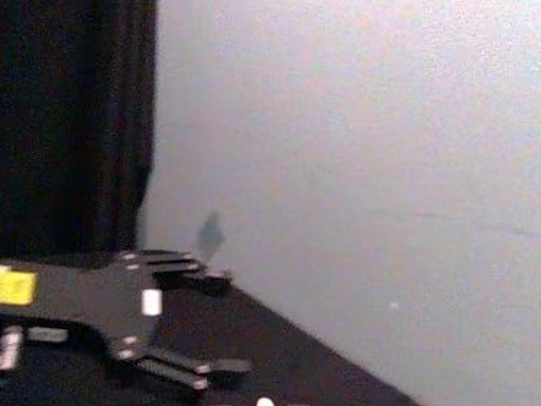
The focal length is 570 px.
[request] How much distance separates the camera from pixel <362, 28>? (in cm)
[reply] 57.2 cm
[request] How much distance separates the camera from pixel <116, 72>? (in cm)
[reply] 88.4 cm
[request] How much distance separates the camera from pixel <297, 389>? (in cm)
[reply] 50.9 cm
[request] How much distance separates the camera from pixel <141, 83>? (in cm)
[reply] 90.8 cm
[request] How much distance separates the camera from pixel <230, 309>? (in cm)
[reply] 67.3 cm
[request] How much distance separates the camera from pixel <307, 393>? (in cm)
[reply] 50.3 cm
